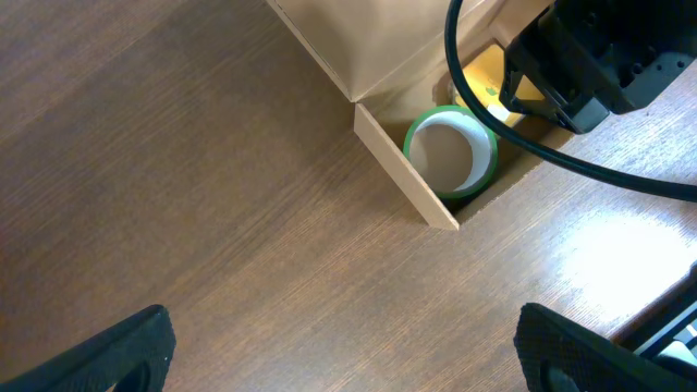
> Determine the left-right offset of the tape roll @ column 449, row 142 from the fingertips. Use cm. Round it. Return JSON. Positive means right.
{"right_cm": 11}
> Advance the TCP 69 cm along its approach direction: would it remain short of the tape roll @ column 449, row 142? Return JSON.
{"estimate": false}
